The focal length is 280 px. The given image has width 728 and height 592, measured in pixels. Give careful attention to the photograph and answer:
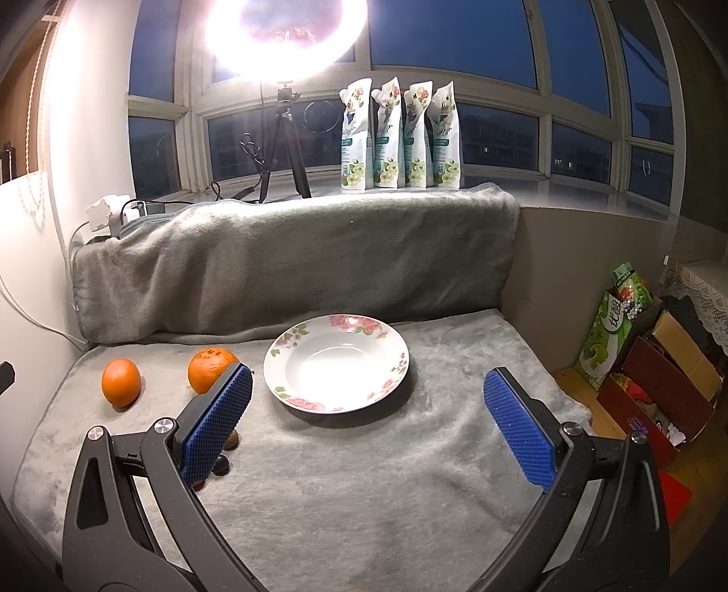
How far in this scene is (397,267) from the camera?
15.76 inches

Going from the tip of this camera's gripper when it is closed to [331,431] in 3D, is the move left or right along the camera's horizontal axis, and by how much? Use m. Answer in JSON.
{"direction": "left", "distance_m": 0.037}

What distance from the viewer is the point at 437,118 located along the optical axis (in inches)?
19.25

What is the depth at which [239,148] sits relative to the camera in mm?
972

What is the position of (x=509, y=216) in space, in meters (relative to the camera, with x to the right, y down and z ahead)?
(0.220, -0.109, 0.379)

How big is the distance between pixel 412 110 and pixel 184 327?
1.931 feet

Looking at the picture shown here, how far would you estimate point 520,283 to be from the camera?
450mm

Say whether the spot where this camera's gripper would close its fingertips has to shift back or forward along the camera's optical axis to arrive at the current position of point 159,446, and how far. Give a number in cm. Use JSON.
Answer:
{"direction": "back", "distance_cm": 7.6}

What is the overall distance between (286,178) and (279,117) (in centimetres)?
69.0

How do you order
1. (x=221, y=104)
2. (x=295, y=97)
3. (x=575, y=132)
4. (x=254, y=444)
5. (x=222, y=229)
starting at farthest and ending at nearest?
(x=575, y=132) > (x=221, y=104) > (x=295, y=97) > (x=222, y=229) > (x=254, y=444)

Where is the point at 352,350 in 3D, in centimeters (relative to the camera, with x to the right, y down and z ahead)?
(-1.8, 8.6, 37.6)

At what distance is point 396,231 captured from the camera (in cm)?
37.7

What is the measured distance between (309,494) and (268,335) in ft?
0.884

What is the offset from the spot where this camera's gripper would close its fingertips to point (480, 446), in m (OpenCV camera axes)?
(0.113, 0.121, 0.100)

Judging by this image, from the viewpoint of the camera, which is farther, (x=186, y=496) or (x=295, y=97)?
(x=295, y=97)

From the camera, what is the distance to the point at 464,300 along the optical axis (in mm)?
436

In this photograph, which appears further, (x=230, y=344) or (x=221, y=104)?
(x=221, y=104)

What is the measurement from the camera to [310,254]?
1.229 feet

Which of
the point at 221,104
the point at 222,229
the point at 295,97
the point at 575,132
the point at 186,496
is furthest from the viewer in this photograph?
the point at 575,132

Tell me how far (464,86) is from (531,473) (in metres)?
1.285

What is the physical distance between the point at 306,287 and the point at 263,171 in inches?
8.01

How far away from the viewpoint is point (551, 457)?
2.22 inches

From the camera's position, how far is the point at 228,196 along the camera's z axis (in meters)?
0.974

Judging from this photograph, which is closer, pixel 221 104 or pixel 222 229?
pixel 222 229

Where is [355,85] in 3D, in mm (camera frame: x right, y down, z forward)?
(-20, -383, 432)

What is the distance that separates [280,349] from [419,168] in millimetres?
414

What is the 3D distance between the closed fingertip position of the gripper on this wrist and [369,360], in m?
0.234
